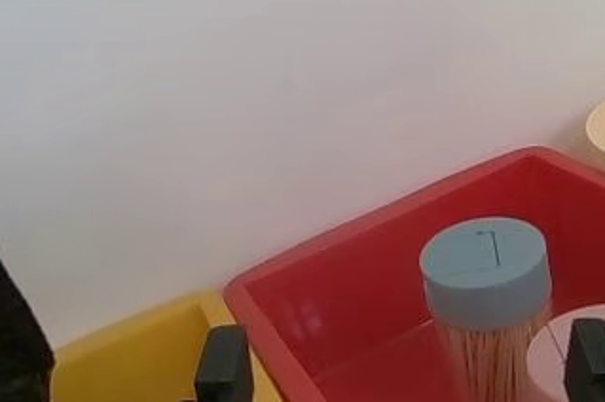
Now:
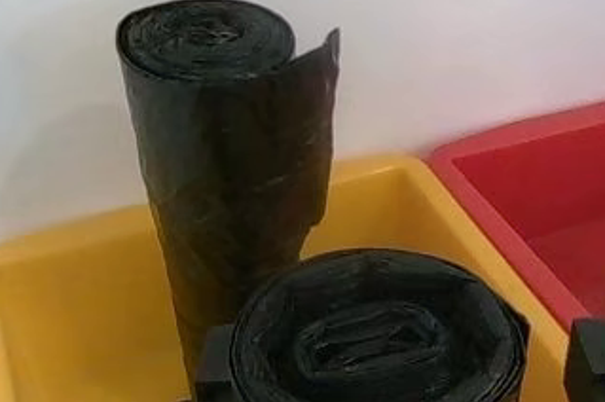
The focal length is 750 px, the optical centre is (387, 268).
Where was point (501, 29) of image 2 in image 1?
[256, 158]
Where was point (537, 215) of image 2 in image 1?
[377, 315]
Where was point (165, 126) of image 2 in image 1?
out of view
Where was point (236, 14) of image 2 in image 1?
out of view
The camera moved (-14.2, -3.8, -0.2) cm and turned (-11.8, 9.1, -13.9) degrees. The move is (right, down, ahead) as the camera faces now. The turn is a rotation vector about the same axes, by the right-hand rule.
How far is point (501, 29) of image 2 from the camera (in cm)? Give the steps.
Same point in image 1: (256, 158)
Lens distortion: small
Without the rotation = (256, 158) rotated by (11.8, -9.1, 13.9) degrees = (172, -61)
Disparity in x = 172 - 501 = -329 px
Pixels from centre = 172 - 387 = -215 px
Depth = (focal length · move right - pixels from centre · move ahead) / disparity = (750 · (-14.2) - (-215) · (-0.2)) / (-329) = (-10650 - 43) / (-329) = -10693 / (-329) = 32.5 cm
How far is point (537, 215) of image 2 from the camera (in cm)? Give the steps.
Same point in image 1: (377, 315)
Lens distortion: small
Without the rotation = (377, 315) rotated by (11.8, -9.1, 13.9) degrees = (264, 142)
Disparity in x = 264 - 537 = -273 px
Pixels from centre = 264 - 387 = -123 px
Depth = (focal length · move right - pixels from centre · move ahead) / disparity = (750 · (-14.2) - (-123) · (-0.2)) / (-273) = (-10650 - 24.6) / (-273) = -10674.6 / (-273) = 39.1 cm
